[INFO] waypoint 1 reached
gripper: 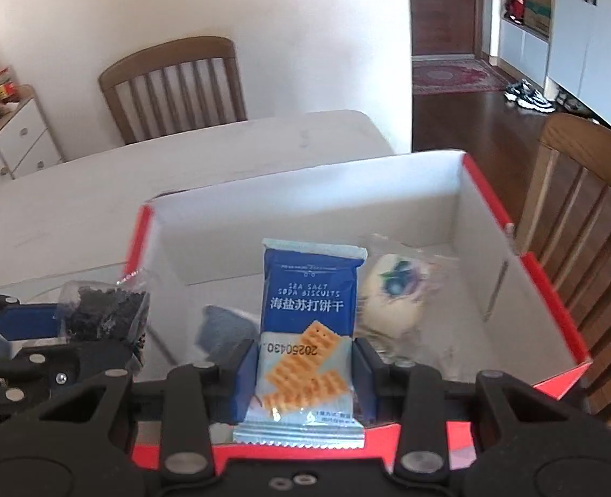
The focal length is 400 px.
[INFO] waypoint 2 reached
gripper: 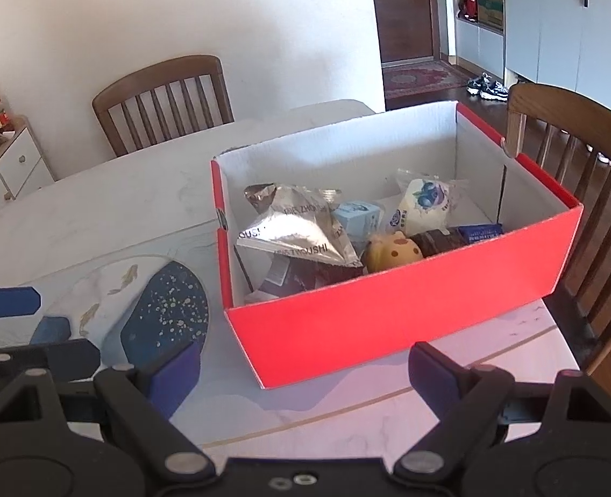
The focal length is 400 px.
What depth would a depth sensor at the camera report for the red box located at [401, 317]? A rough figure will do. Approximately 282 mm
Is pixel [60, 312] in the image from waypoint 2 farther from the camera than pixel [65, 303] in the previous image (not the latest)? Yes
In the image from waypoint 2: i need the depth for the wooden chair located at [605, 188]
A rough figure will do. Approximately 550 mm
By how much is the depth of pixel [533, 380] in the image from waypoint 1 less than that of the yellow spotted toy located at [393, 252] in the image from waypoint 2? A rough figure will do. 82 mm
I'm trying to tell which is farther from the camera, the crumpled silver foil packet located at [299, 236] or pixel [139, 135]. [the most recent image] Pixel [139, 135]
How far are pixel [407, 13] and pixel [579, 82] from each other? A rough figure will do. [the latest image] Approximately 1535 mm
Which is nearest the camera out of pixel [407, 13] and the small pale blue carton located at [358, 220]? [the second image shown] The small pale blue carton located at [358, 220]
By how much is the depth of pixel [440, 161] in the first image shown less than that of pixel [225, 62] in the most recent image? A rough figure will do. 895 mm
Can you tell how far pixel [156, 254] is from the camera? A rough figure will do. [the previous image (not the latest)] Approximately 315 mm
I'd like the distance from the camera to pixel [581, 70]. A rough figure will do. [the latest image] Approximately 1590 mm
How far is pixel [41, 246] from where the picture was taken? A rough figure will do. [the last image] Approximately 535 mm
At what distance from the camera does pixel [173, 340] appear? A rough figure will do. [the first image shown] Approximately 320 mm
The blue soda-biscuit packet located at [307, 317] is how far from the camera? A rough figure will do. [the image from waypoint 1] Approximately 138 mm
